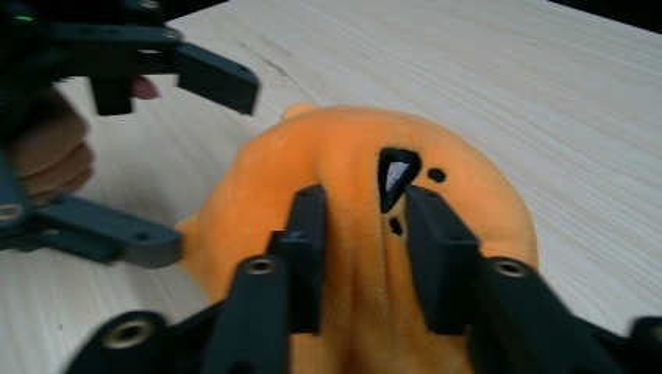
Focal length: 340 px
Could you estimate how far the spot at pixel (580, 95) is from the camera? In metres, please.
=> about 0.295 m
How far does the spot at pixel (516, 67) lie from the point of view of this shot? In metres, please.
=> about 0.327 m
Estimate the camera's range to the spot at pixel (598, 66). In metres, please.
=> about 0.323 m
From where the camera is, is the spot at pixel (175, 239) the more distant one compared to the spot at pixel (166, 195)? (yes/no)
=> no
Work out how far the spot at pixel (598, 66) is from the spot at pixel (166, 195). In metres, please.
=> about 0.402 m
The spot at pixel (509, 225) closer than 0.041 m to the lens? (yes/no)
=> no
What distance separates the spot at pixel (36, 209) from the camera? In metres, please.
=> about 0.102 m
